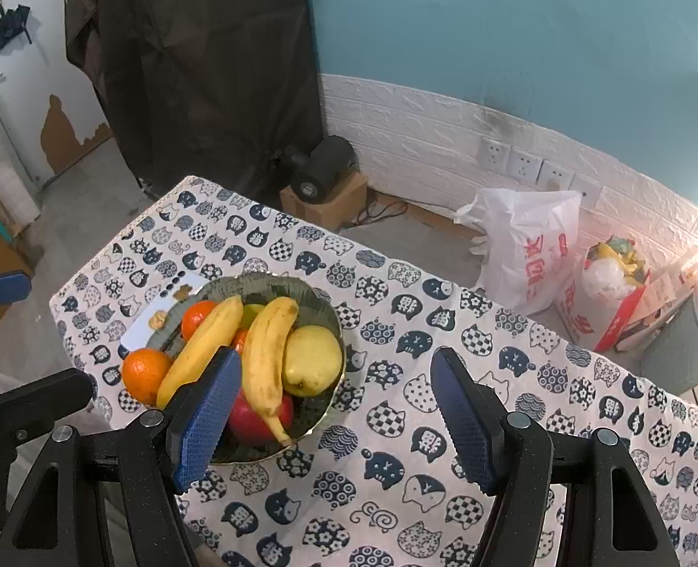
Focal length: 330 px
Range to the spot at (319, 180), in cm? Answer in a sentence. In this image, the depth of the spot at (319, 180) is roughly 88.3 cm.
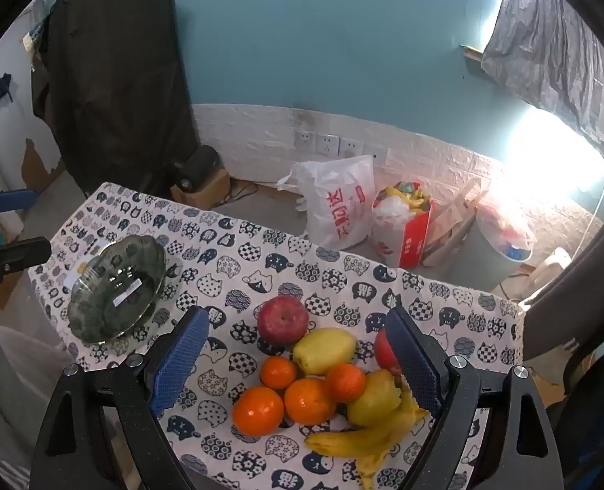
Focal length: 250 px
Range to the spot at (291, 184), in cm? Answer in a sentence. In this image, the depth of the spot at (291, 184) is roughly 83.8 cm.
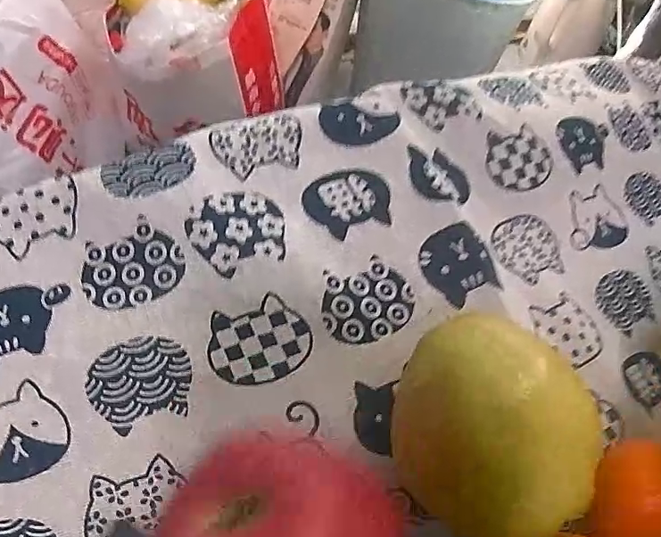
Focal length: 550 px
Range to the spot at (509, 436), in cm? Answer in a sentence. In this image, the depth of the spot at (509, 436) is roughly 15.1 cm.
